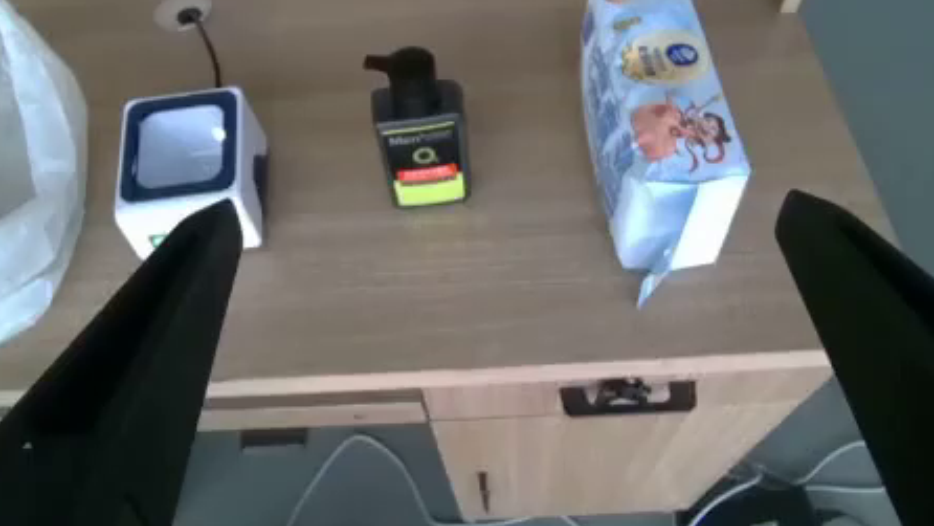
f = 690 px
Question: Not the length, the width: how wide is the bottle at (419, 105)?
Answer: 5.9 centimetres

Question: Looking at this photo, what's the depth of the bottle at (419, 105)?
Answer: 45.0 centimetres

